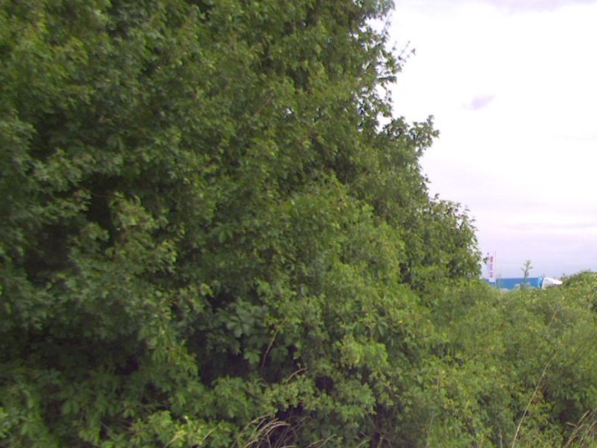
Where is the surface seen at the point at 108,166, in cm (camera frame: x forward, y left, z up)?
(486, 106, 31)

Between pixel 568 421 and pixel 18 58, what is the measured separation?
230 inches

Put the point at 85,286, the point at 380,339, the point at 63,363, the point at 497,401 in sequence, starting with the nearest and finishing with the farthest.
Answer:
the point at 85,286 → the point at 63,363 → the point at 380,339 → the point at 497,401

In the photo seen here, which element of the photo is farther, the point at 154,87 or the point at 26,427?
the point at 26,427

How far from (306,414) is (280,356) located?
0.61m

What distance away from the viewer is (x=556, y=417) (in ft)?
24.0

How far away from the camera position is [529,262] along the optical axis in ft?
24.1

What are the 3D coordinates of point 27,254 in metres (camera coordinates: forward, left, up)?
(5.22, 1.62, -0.20)

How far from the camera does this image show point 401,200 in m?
8.79

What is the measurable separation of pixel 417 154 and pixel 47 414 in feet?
15.3

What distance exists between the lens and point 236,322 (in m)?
5.83

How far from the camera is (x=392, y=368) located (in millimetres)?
5904

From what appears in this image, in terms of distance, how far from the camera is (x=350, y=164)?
7.37 metres

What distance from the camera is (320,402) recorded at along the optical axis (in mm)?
5481

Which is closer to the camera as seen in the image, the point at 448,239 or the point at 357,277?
the point at 357,277

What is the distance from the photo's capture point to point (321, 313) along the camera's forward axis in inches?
220

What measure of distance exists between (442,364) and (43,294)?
2.79 metres

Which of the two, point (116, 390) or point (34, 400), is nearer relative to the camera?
point (34, 400)

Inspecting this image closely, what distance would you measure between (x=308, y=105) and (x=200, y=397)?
2096 mm

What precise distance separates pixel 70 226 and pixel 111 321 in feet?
2.50

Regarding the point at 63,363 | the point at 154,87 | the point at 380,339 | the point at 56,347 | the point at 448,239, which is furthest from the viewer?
the point at 448,239

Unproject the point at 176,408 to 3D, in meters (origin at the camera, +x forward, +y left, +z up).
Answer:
(5.48, 0.81, -1.22)

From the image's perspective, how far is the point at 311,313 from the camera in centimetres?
557
